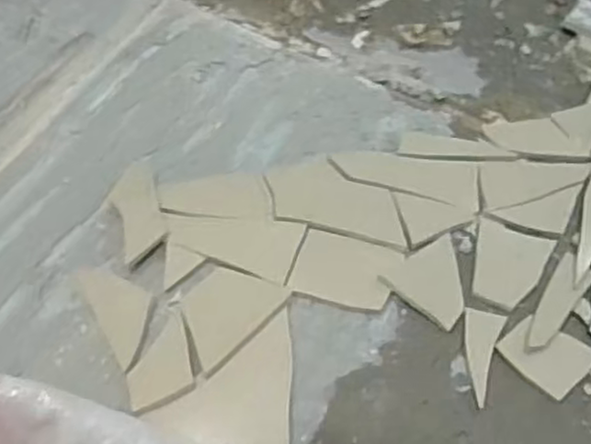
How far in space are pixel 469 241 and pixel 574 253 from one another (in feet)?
0.385

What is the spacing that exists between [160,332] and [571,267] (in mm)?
455

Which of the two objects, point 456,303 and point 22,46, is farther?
point 22,46

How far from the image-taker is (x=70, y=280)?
78.5 centimetres

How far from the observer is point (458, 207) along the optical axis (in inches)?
32.69

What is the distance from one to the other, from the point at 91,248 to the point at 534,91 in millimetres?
610

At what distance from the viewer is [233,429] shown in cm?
68.5

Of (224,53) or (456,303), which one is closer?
(456,303)

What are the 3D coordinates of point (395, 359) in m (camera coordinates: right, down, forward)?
(0.105, 0.144, 0.739)

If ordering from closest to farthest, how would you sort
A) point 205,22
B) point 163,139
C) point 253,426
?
point 253,426 < point 163,139 < point 205,22

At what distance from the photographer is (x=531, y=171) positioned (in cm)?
86.8

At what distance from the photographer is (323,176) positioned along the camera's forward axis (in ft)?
2.796

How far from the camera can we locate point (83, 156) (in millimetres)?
875

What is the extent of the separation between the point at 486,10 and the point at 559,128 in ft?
0.767

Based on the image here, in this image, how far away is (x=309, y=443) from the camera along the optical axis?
2.257ft

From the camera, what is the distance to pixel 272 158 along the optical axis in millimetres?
875

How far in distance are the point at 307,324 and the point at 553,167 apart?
37.1cm

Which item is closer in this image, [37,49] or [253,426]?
[253,426]

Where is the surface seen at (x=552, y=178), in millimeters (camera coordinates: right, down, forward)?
(313, -53, 862)

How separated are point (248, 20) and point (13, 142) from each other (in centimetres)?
36.3

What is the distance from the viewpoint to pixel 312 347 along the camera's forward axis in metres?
0.739

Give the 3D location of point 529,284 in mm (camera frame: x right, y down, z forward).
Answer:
(258, 69, 780)

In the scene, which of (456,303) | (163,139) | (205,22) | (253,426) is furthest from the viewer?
(205,22)
